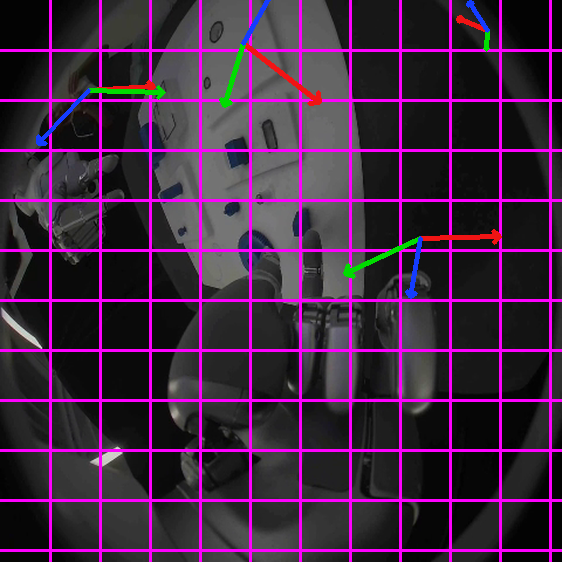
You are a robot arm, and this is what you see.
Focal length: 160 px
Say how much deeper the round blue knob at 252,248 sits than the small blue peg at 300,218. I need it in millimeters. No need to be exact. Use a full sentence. Seen from the camera, the round blue knob at 252,248 lies further off than the small blue peg at 300,218 by about 56 mm.
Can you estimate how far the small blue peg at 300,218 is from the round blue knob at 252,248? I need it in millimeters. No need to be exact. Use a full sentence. The small blue peg at 300,218 lies at a distance from the round blue knob at 252,248 of about 82 mm.
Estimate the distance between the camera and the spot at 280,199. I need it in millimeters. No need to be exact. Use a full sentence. Judging by eye, the spot at 280,199 is 168 mm from the camera.
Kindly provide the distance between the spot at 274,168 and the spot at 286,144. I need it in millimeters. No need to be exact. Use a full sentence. The vector from the spot at 274,168 to the spot at 286,144 has a length of 23 mm.
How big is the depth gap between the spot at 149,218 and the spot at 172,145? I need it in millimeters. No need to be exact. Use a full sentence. Compared with the spot at 172,145, the spot at 149,218 is farther from the lens by 217 mm.
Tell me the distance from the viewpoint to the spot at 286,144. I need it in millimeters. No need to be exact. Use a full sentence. In camera coordinates, the spot at 286,144 has a depth of 125 mm.
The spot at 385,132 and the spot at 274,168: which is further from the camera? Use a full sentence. Comparing the spot at 385,132 with the spot at 274,168, the object at greater depth is the spot at 274,168.
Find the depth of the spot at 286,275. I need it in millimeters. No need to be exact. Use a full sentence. In camera coordinates, the spot at 286,275 has a depth of 225 mm.
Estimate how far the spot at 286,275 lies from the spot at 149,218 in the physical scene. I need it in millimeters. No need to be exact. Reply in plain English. Straight-line distance, the spot at 149,218 to the spot at 286,275: 525 mm.
